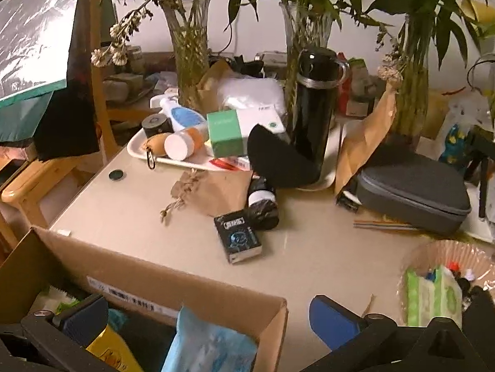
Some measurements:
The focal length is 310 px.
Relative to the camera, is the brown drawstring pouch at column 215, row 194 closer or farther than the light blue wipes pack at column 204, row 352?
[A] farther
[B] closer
[A] farther
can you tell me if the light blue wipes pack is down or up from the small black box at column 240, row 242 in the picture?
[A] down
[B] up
[A] down
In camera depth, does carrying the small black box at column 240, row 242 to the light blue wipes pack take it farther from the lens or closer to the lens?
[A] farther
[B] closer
[B] closer
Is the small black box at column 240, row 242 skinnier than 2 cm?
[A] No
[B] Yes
[A] No
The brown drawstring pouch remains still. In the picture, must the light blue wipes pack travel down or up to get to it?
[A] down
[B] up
[B] up
